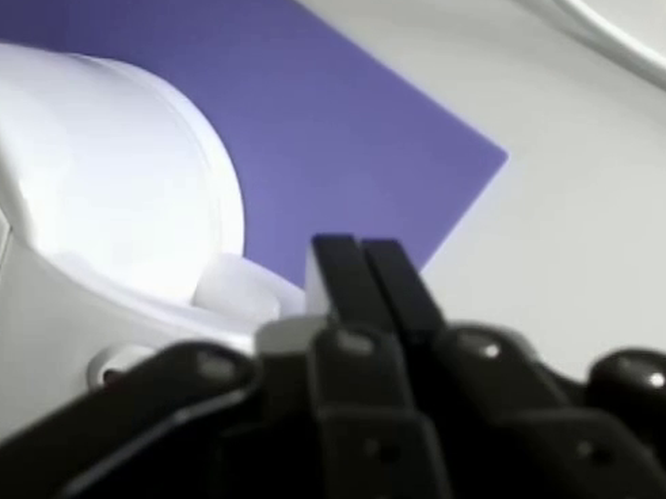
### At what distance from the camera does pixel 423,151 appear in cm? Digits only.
38

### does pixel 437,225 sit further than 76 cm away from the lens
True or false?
False.

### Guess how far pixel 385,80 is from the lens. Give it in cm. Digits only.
38

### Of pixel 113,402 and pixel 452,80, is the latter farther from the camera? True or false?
True.

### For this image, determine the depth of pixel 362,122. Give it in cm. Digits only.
39

